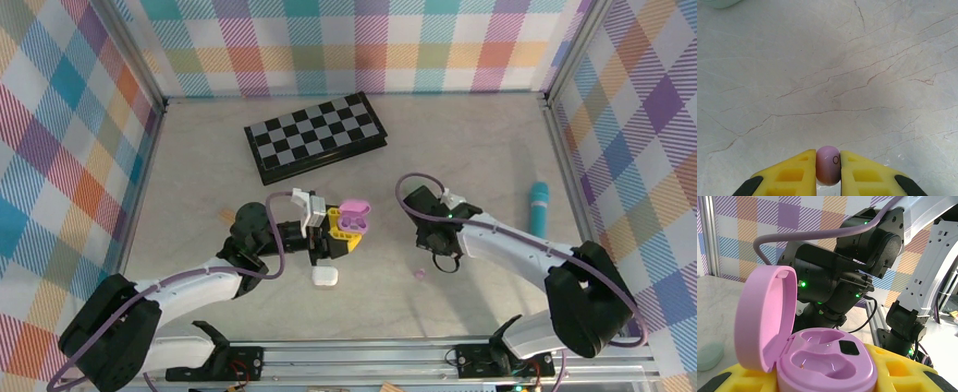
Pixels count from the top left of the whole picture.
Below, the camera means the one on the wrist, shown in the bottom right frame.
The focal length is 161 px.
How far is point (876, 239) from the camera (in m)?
0.184
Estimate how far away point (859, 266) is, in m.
0.192
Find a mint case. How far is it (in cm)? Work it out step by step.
Pixel: (709, 355)
Opposite edges: (710, 343), (710, 369)
Apparent size = 369 − 343 = 26 px
Physical size ≈ 5.2 cm
Depth = focal length × physical size / apparent size = 161 × 5.2 / 26 = 32.2 cm
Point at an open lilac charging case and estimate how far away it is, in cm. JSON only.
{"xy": [827, 361], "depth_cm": 6.7}
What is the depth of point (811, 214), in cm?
63.4
